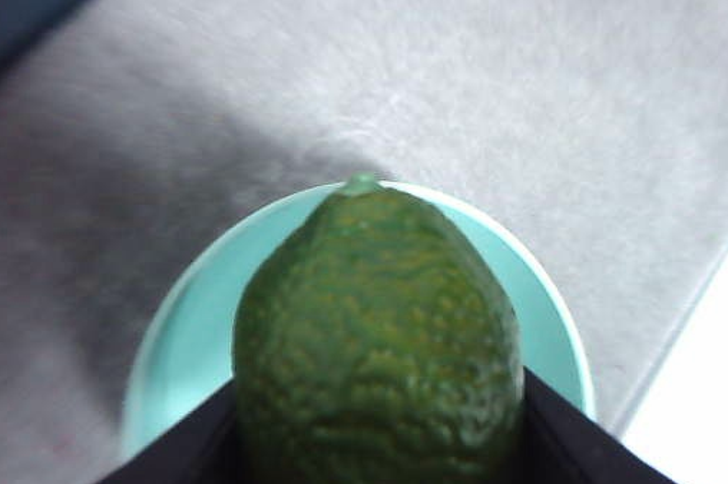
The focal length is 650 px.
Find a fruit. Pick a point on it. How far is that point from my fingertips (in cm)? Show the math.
Where the fingertips would meet: at (389, 384), depth ~ 12.3 cm
Fruit: at (379, 381), depth ~ 9.6 cm
Ahead = object depth - fingertip depth = 9.6 - 12.3 = -2.7 cm
Right of the fingertips ~ -0.2 cm
Down from the fingertips ~ -0.7 cm
Distance = sqrt(ahead**2 + right**2 + down**2) = sqrt((-2.7)**2 + (-0.2)**2 + (-0.7)**2) = 2.8 cm
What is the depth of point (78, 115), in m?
0.209
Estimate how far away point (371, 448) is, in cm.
9.4
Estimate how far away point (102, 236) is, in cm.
20.5
